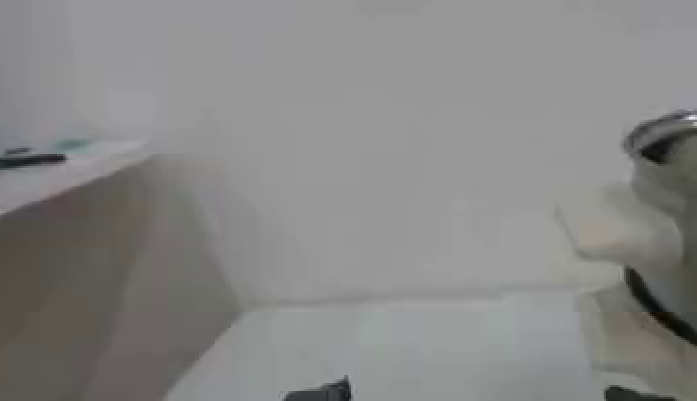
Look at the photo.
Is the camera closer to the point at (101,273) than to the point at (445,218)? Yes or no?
No

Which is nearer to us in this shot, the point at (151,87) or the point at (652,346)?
The point at (652,346), I think.

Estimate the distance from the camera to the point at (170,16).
Roughly 73.6 centimeters.

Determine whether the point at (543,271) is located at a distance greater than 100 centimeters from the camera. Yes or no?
No

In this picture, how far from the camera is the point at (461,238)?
71.3 centimeters.

